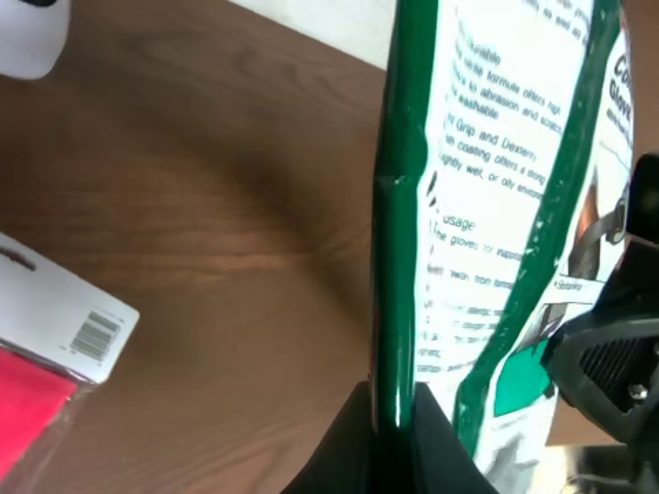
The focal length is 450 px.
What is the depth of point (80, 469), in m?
0.314
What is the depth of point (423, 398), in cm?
8.2
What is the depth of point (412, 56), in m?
0.077
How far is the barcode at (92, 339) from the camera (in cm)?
32.9
